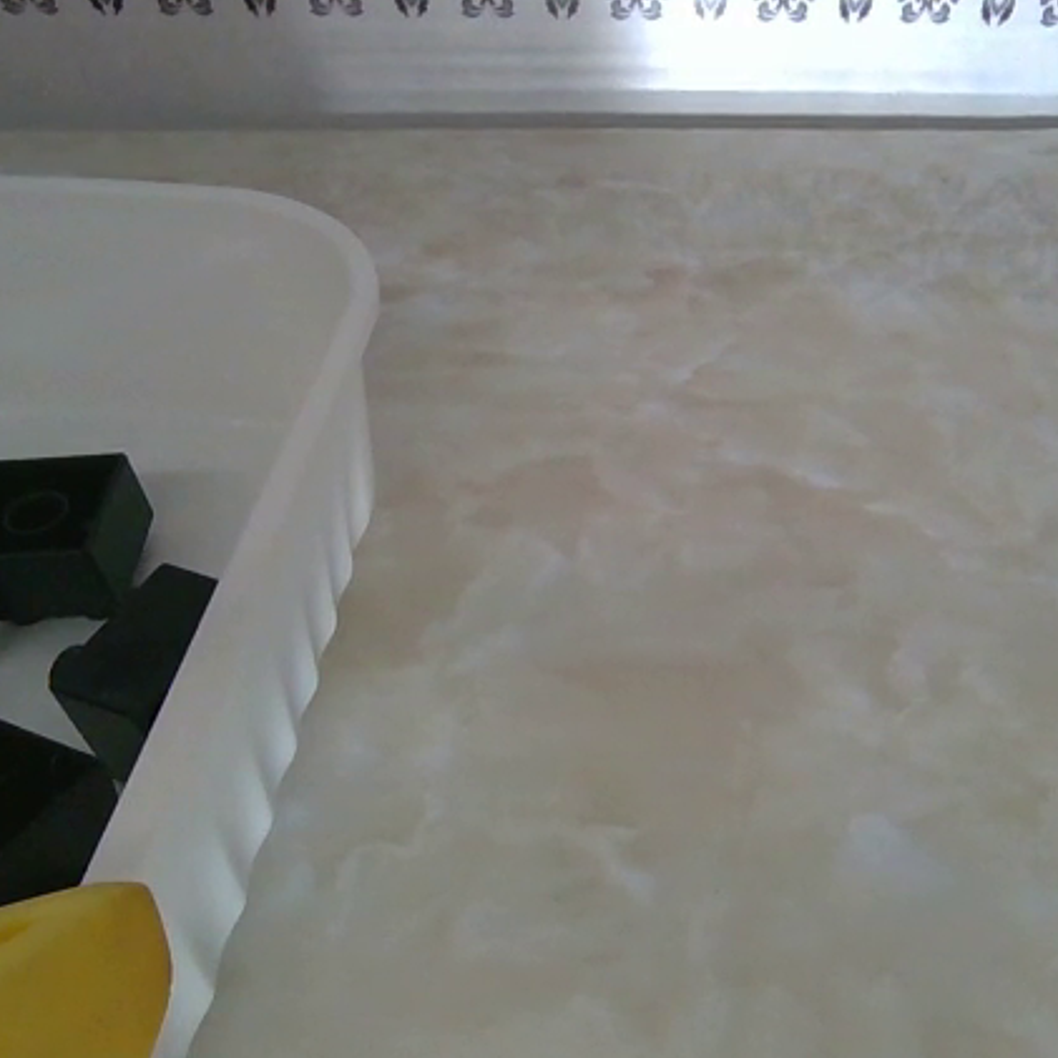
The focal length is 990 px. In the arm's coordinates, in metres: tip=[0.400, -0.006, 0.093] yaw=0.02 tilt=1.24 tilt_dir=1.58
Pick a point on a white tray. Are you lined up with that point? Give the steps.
White tray: at (179, 325)
Where the gripper would land if it went straight down: below the picture
Offset right in the picture ~ -0.109 m
Offset up in the picture ~ 0.160 m
Picture right, in the arm's axes = (cos(yaw), sin(yaw)) = (cos(0.02), sin(0.02)) = (1.000, 0.020)
Picture up, in the arm's axes = (-sin(yaw), cos(yaw)) = (-0.020, 1.000)
Move = offset right * picture right + offset up * picture up = -0.109 * (1.000, 0.020) + 0.160 * (-0.020, 1.000) = (-0.112, 0.158) m
Target = tip + move = (0.400, -0.006) + (-0.112, 0.158) = (0.288, 0.152) m
Distance to move = sqrt((-0.112)**2 + 0.158**2) = 0.194 m
Lined up (within 0.02 m)? 0.194 >= 0.02, so no
